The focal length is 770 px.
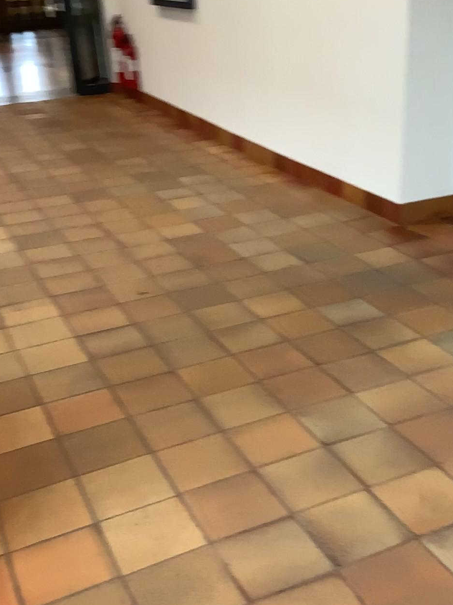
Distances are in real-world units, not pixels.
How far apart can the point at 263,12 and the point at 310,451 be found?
352cm

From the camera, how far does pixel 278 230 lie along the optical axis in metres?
4.43

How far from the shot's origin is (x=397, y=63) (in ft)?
13.5

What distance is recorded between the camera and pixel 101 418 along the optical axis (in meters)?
2.71

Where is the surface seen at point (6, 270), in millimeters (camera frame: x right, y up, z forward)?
(-1142, 164, 4098)

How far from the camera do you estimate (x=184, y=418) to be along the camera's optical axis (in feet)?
8.75

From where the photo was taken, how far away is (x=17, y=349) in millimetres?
3238

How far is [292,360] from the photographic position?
3.01 m

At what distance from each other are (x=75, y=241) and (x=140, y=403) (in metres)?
1.89

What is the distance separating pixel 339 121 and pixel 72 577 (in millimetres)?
3321

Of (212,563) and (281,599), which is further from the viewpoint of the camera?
(212,563)

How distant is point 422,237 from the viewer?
13.8 ft

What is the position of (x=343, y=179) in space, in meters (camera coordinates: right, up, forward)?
(0.71, 0.74, 4.70)

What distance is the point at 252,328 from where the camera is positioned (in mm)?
3300

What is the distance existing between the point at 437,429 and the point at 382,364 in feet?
1.57

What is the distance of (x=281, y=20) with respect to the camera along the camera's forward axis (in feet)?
16.1

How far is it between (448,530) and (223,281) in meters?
1.99

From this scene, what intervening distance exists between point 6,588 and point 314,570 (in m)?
0.79

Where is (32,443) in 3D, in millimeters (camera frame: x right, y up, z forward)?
(-651, -475, 2592)
